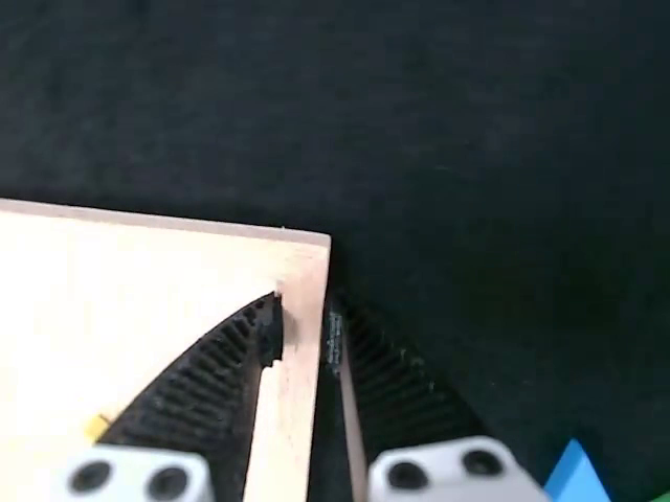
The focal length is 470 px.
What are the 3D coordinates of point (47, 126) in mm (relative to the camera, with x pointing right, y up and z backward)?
(-69, 29, -117)

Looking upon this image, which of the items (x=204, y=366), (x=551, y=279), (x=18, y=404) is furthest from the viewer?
(x=18, y=404)

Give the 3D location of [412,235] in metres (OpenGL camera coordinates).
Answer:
(0.021, 0.002, -0.120)

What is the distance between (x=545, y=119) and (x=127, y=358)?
4.88 inches

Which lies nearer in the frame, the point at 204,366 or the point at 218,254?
the point at 204,366

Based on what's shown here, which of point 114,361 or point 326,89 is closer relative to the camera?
point 326,89

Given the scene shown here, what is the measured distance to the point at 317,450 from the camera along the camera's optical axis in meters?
0.14

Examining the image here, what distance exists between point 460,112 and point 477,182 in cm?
1.7

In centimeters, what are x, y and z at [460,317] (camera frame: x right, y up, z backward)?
(3.5, -2.0, -12.7)

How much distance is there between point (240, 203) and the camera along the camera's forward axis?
0.391 ft

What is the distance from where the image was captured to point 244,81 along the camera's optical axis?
110mm

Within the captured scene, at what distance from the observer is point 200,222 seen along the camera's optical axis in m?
0.12

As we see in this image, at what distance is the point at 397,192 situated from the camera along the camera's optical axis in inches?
4.59

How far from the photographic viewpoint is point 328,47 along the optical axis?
0.11 m

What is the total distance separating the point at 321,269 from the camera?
12.3cm

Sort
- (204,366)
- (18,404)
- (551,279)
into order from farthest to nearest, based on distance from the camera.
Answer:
(18,404) → (551,279) → (204,366)

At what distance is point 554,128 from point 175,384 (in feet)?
0.33

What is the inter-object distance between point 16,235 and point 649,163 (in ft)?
0.52

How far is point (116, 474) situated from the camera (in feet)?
0.24

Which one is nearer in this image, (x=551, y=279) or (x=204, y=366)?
(x=204, y=366)

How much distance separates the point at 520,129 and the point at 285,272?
67 millimetres

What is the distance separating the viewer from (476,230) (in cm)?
11.9
